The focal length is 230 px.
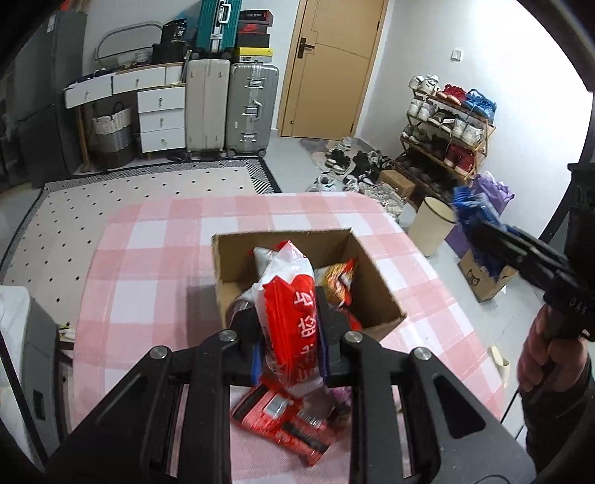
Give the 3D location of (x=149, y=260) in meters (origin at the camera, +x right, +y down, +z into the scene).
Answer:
(-0.304, 0.054, 0.419)

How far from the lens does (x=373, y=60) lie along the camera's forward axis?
261.3 centimetres

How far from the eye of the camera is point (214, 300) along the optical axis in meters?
0.390

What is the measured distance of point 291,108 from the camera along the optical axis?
2.872m

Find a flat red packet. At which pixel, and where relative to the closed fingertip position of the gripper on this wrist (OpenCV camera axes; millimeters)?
[286, 420], offset (-8, 223, 110)

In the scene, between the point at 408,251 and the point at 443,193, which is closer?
the point at 408,251

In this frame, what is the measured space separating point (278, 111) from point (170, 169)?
1768 millimetres

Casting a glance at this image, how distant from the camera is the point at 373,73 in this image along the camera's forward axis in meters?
2.790

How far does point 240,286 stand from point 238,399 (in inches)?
8.20

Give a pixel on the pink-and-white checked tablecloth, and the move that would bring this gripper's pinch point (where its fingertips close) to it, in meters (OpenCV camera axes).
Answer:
[148, 260], offset (-0.306, 0.020, 0.287)

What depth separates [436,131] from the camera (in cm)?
193.2

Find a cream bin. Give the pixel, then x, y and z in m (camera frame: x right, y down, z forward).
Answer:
(431, 223), at (1.003, -0.085, 1.432)

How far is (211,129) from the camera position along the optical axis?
2.017 m

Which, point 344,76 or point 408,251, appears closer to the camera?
point 408,251

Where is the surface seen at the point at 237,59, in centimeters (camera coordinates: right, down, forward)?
(-53.4, -170.8, 170.2)

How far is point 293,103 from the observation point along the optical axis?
2833 millimetres

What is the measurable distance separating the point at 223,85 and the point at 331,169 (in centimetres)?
144.1

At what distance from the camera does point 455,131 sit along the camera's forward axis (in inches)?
59.85

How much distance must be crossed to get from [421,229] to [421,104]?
56.04 inches

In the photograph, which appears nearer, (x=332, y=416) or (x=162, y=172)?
(x=332, y=416)
